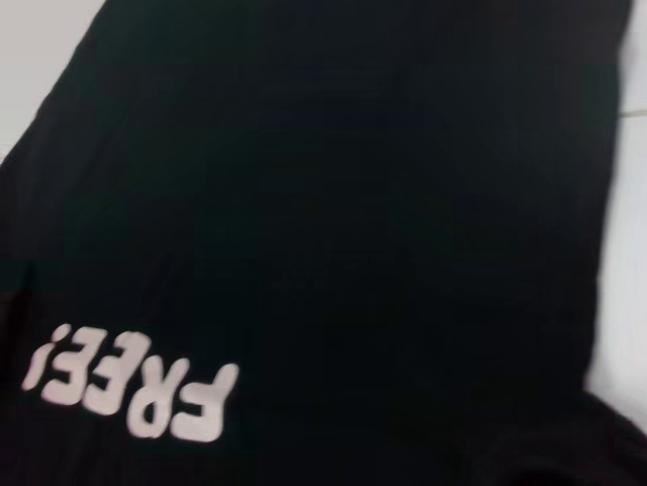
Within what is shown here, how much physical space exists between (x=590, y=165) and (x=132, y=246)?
314 mm

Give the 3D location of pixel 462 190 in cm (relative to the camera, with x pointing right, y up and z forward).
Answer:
(7.7, 3.1, 35.5)

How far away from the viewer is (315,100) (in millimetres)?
452

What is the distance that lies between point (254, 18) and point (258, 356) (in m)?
0.327

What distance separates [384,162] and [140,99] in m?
0.273

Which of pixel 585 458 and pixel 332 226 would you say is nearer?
pixel 585 458

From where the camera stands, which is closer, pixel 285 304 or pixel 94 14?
pixel 285 304

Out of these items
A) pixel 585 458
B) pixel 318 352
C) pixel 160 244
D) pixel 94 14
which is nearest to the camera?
pixel 585 458

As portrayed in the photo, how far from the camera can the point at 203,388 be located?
0.359 m

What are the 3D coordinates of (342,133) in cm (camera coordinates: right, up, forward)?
(0.9, 7.7, 42.3)

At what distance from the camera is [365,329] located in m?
0.334

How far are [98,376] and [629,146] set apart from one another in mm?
344

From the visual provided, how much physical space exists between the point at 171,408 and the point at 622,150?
28.9cm

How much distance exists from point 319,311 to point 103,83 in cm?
37.4

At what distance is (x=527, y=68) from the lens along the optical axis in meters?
0.383

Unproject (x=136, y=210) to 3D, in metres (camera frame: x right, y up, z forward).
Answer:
(-0.149, 0.027, 0.475)

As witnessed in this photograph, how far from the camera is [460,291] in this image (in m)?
0.322

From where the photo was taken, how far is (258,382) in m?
0.345

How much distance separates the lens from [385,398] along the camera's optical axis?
0.308 meters

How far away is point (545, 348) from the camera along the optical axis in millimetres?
288

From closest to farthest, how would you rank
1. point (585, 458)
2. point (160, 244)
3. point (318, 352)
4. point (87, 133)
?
point (585, 458) → point (318, 352) → point (160, 244) → point (87, 133)

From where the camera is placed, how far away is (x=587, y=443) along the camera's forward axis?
0.853ft

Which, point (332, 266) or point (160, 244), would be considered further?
point (160, 244)
